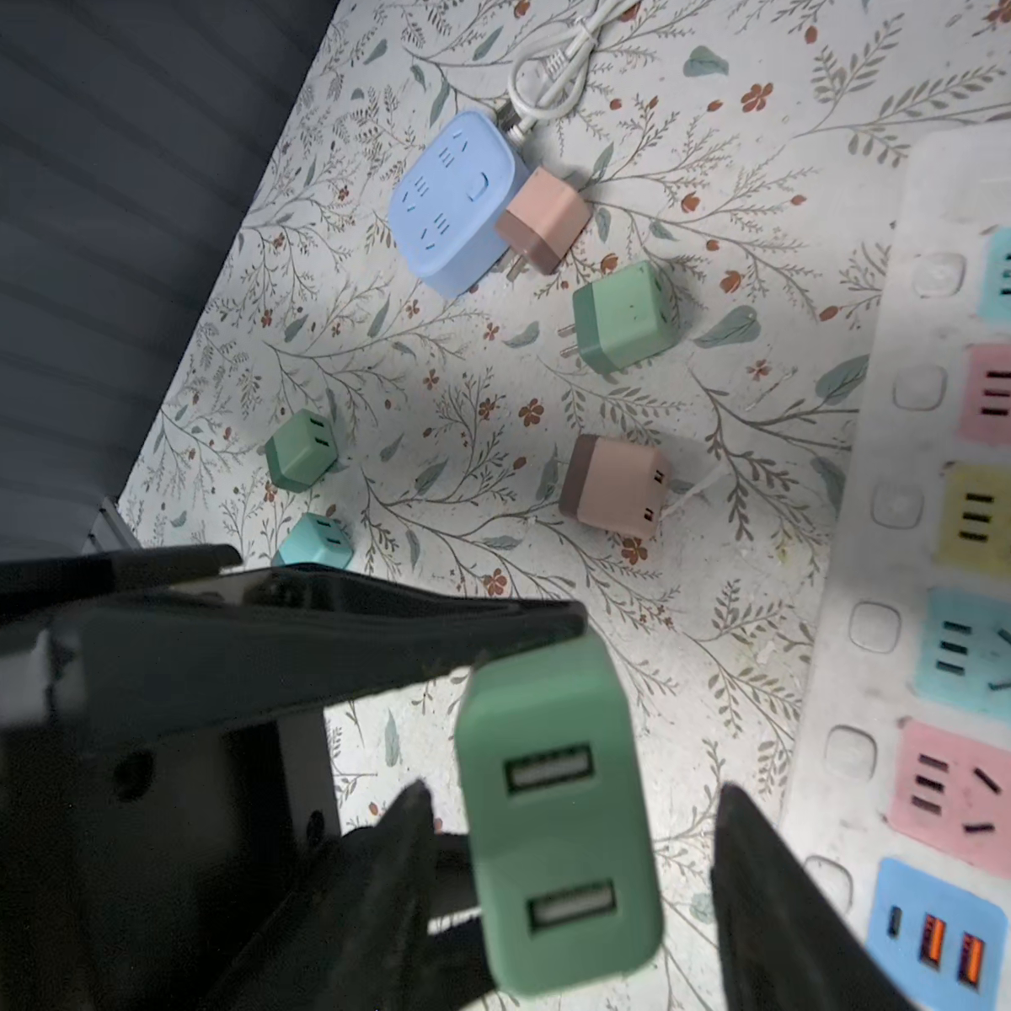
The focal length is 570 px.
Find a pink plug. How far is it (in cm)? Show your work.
Pixel: (542, 220)
Edge pixels: (514, 198), (574, 242)
Span in the image = √((574 - 514)² + (242 - 198)²) = 74 px
Physical span ≈ 4.4 cm
Distance from the camera = focal length × physical span / span in the image = 570 × 4.4 / 74 = 33.9 cm
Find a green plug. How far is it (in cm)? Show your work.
Pixel: (554, 814)
Edge pixels: (467, 827), (645, 799)
Span in the image = √((645 - 467)² + (827 - 799)²) = 180 px
Physical span ≈ 2.5 cm
Distance from the camera = focal length × physical span / span in the image = 570 × 2.5 / 180 = 7.9 cm
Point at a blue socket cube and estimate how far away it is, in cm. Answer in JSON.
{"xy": [453, 200], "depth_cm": 37.1}
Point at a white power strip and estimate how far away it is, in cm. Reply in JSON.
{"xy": [879, 561], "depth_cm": 20.4}
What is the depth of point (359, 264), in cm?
46.5
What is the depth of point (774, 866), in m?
0.07
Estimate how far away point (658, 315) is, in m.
0.28
